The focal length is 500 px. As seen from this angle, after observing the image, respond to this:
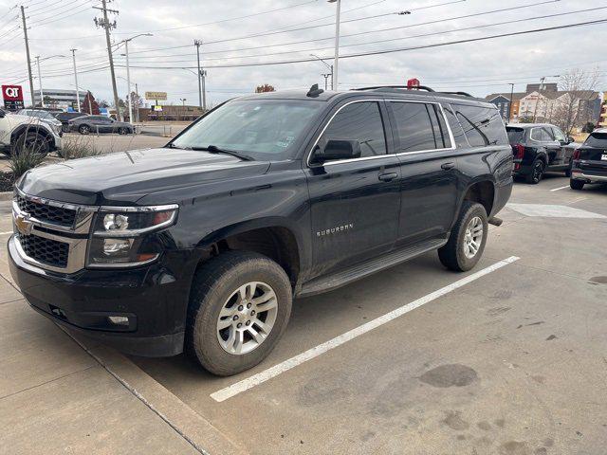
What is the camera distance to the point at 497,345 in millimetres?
3963

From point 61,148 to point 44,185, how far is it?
34.8 ft

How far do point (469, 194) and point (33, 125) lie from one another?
38.1ft

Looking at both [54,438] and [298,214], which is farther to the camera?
[298,214]

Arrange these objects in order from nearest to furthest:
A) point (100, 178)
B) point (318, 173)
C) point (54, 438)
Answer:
point (54, 438) → point (100, 178) → point (318, 173)

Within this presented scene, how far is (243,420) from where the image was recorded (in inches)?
114

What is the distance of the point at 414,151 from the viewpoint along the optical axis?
15.5ft

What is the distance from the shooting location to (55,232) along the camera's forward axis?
2.96 metres

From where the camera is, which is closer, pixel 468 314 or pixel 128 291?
pixel 128 291

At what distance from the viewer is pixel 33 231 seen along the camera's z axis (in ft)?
10.3

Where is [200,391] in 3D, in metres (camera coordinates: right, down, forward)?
(-0.66, 1.05, 3.17)

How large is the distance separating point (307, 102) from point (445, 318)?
228 cm

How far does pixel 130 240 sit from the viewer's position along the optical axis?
9.14 feet

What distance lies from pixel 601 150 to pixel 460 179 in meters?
9.33

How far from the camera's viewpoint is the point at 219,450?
2465 mm

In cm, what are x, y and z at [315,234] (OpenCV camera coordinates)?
(9, 5, 366)

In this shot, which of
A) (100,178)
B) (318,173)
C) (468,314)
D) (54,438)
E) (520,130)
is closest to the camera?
(54,438)

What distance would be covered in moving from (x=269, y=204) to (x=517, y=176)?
13.6 meters

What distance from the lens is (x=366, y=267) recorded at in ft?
14.0

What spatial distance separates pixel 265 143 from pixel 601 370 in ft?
9.89

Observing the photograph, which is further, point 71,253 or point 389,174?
point 389,174

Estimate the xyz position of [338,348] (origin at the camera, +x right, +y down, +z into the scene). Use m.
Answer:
(0.27, 0.94, 3.84)

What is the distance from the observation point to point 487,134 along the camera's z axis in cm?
597
